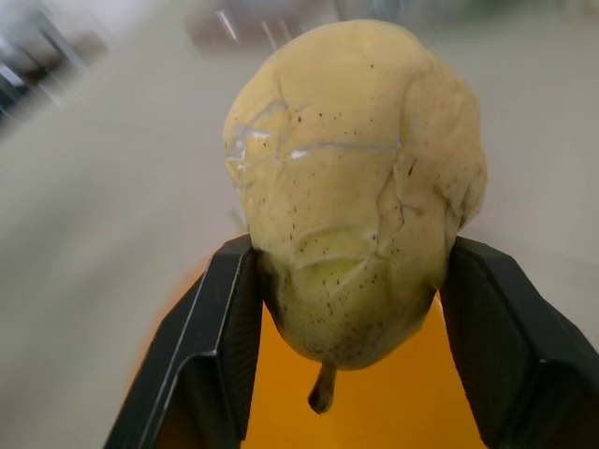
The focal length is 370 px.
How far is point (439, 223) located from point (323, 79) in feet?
0.121

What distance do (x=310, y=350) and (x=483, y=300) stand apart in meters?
0.035

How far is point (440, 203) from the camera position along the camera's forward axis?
73 mm

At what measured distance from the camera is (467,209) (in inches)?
3.12

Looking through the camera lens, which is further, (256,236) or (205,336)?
(256,236)

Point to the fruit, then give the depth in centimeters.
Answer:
[356,187], 6.8 centimeters

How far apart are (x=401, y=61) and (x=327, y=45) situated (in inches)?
0.63

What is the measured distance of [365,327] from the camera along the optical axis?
71 mm

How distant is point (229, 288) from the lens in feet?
0.221

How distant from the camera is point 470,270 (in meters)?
0.075

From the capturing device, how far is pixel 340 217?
0.068 metres

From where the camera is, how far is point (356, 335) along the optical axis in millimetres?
72

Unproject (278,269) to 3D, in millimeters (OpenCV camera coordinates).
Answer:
(-3, 9, 76)

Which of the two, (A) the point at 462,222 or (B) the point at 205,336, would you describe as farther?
(A) the point at 462,222

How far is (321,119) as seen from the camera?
71 mm

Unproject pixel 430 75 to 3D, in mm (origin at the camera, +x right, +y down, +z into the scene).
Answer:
(27, -30, 74)

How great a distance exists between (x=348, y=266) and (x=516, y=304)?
0.096 ft
